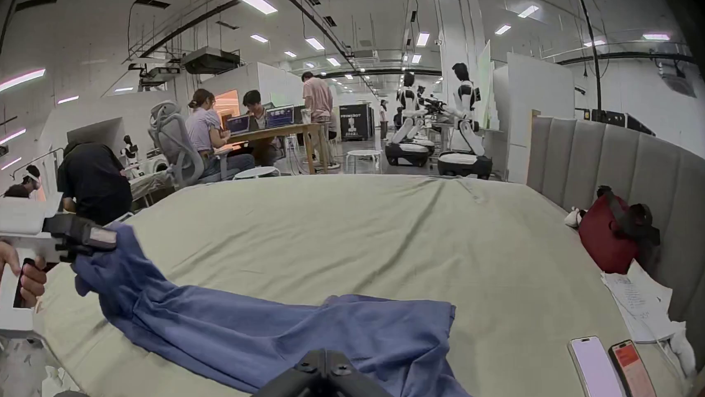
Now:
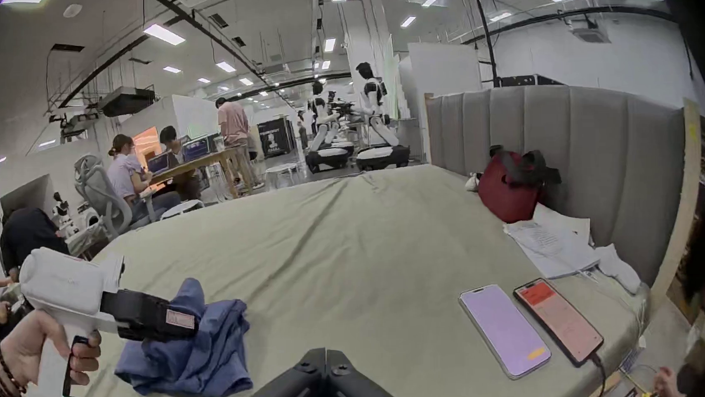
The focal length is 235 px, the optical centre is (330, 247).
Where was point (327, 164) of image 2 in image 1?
[407, 159]
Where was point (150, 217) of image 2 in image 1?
[222, 175]
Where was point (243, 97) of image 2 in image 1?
[328, 77]
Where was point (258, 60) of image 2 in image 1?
[348, 42]
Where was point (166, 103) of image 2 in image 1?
[250, 69]
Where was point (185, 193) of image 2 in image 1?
[260, 158]
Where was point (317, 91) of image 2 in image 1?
[408, 83]
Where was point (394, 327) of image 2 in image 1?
[513, 364]
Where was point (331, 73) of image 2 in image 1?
[420, 68]
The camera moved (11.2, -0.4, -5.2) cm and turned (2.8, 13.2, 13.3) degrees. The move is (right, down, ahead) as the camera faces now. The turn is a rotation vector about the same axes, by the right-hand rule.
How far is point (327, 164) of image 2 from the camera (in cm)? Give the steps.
In image 1: (407, 159)
Lens distortion: too large to triangulate
Depth: about 370.5 cm
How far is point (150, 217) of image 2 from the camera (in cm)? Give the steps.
In image 1: (222, 175)
Lens distortion: too large to triangulate
Depth: about 160.5 cm
